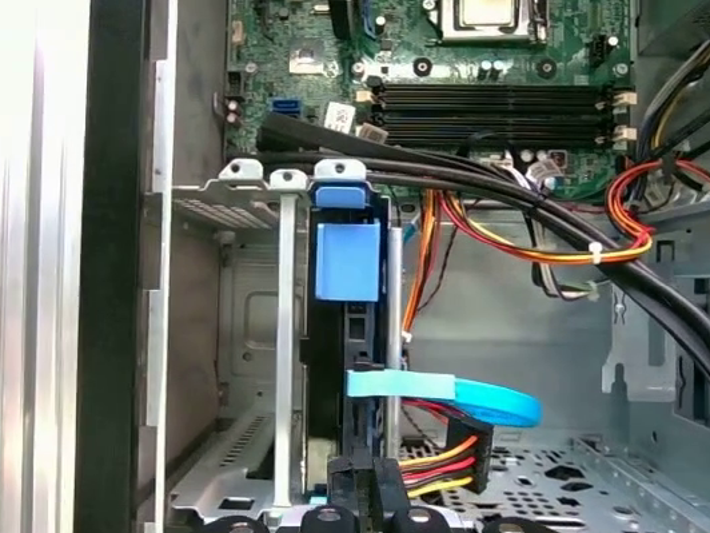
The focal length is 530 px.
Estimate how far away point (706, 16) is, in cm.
28.1
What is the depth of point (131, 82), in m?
0.169
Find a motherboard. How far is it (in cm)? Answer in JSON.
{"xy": [437, 47], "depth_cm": 32.5}
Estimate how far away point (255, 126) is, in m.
0.328
